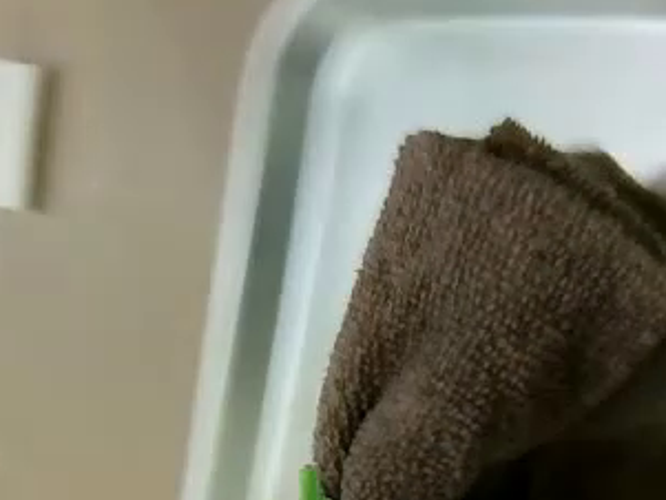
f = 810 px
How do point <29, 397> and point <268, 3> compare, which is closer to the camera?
point <268, 3>

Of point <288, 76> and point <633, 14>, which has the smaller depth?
point <633, 14>

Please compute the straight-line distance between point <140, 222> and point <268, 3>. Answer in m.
0.145 m

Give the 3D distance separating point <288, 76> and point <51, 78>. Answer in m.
0.289 m

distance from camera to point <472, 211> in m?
0.124 m

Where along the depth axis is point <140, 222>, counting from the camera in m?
0.433 m

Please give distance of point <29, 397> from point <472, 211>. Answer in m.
0.490 m

